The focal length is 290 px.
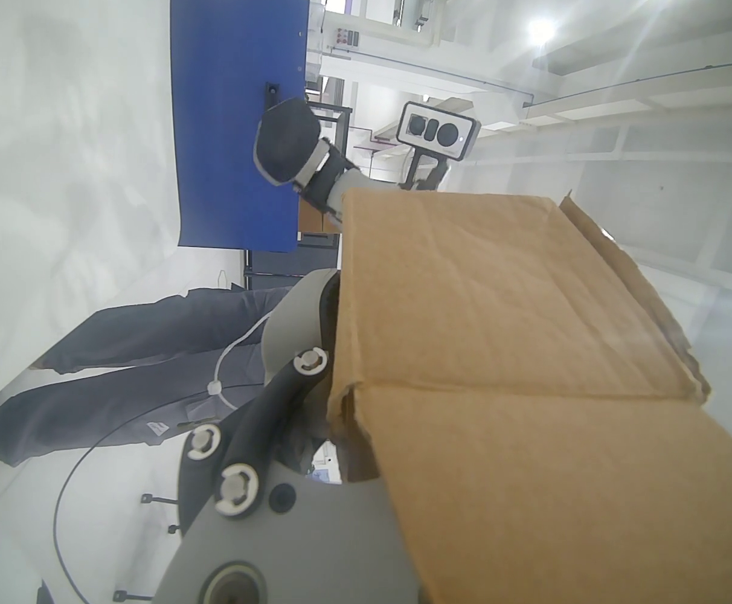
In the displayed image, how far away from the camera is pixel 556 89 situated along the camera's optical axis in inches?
177.90

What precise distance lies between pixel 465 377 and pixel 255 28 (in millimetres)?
577

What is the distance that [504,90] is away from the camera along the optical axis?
4463 mm

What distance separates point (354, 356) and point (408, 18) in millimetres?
6526

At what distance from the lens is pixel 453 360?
7.1cm

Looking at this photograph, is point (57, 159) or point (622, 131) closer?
point (57, 159)

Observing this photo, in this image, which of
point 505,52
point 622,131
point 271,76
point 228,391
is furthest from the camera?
point 505,52

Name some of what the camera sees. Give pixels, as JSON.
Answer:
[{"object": "cardboard", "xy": [516, 372]}]

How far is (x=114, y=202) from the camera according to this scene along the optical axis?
247 mm

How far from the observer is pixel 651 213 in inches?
143.78

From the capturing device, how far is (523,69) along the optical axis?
4449mm

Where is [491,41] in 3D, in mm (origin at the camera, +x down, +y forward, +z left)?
(-4140, 4402, -2015)

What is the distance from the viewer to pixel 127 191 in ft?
0.88

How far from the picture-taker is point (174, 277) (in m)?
1.90

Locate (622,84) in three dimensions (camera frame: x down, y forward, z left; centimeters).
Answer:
(-284.1, 358.2, -337.8)

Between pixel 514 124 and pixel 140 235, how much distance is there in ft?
18.68

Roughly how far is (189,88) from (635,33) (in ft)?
18.02

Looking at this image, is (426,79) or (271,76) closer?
(271,76)
